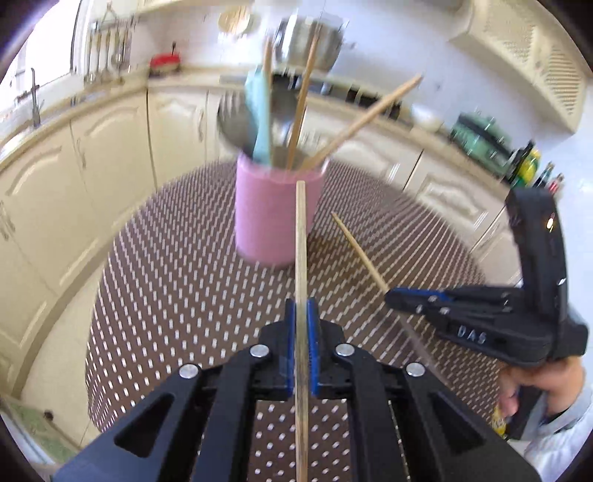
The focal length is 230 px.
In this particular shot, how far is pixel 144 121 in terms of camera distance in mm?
804

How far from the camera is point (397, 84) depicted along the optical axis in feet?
2.859

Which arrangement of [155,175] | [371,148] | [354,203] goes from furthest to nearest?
[155,175]
[371,148]
[354,203]

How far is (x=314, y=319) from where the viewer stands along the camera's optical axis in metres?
0.103

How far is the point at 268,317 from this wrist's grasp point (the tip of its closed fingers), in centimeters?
7.7

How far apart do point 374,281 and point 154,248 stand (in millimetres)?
253

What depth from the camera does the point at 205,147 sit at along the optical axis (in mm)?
859

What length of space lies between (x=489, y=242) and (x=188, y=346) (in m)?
1.037

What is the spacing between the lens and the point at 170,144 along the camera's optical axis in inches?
35.22

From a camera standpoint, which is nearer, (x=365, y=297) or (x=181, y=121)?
(x=365, y=297)

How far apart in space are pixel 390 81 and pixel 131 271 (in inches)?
50.86

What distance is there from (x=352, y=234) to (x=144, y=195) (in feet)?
4.102

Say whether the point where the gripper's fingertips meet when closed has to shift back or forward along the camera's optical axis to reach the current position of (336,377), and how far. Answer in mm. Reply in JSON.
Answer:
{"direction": "back", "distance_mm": 61}

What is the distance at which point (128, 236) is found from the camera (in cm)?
22.0

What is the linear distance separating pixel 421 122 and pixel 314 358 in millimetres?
920

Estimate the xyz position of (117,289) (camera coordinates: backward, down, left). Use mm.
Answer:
(-173, 41, 181)

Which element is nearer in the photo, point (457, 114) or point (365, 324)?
point (365, 324)

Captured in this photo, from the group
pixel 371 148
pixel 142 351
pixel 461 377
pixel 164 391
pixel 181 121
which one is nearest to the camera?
pixel 164 391

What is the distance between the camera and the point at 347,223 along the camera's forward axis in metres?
0.317

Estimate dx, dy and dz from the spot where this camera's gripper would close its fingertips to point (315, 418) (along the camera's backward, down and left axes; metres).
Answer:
(-0.012, 0.098, -0.014)

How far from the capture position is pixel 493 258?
28.80 inches

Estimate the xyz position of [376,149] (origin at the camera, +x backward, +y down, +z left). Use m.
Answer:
(-0.662, -0.319, -0.254)

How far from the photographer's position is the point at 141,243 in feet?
0.714

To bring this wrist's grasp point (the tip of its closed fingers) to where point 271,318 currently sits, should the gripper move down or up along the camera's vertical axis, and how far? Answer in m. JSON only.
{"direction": "down", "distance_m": 0.028}

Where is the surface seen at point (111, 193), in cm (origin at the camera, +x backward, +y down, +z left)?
(-81.0, -26.6, 90.9)

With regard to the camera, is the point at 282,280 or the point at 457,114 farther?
the point at 457,114

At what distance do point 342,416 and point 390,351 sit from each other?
82 millimetres
